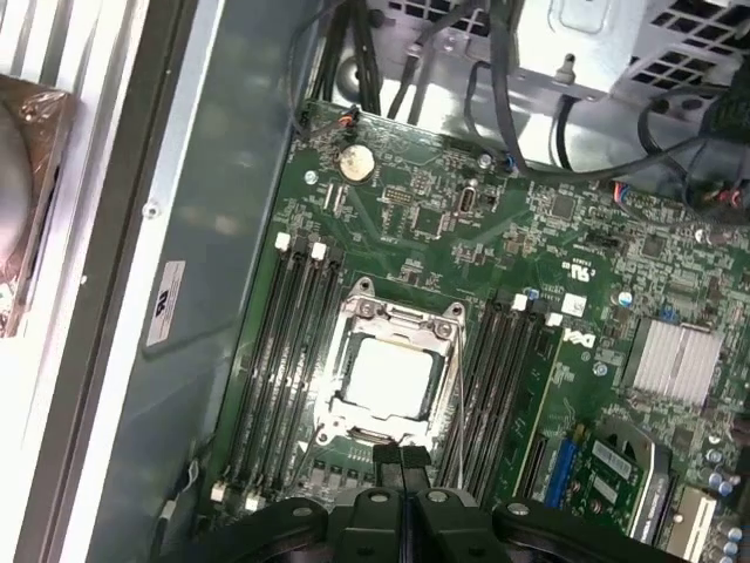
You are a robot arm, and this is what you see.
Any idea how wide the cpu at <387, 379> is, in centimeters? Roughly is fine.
5 centimeters

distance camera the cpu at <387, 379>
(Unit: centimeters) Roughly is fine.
27 centimeters

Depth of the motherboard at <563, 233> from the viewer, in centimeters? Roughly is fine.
27 centimeters

